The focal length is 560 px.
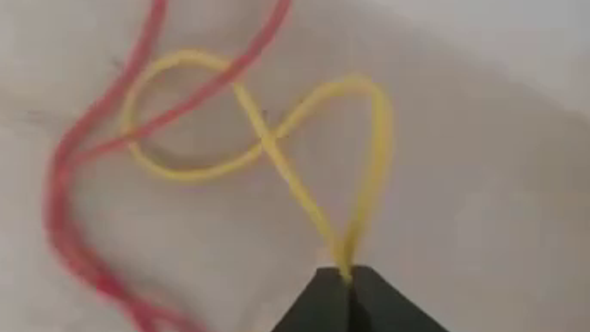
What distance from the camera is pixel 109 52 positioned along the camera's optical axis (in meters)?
0.115

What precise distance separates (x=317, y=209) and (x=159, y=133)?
0.039m

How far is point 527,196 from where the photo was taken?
0.134m

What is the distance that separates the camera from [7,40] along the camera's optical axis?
0.368 feet

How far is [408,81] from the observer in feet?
0.405

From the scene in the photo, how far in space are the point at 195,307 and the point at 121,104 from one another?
0.050 m

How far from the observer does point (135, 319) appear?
131mm

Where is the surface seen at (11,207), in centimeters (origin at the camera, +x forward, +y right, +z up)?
(12.1, -6.2, -0.9)

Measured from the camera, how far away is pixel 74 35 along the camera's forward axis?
0.113 m

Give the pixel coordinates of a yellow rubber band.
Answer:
[253, 122]

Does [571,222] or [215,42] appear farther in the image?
[571,222]

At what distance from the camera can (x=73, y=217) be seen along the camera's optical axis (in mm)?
123

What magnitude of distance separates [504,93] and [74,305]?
0.110 m

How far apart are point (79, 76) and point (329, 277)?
0.217 feet

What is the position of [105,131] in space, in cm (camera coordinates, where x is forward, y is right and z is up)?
(11.9, -4.0, 0.7)

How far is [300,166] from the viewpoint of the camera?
12.6 cm
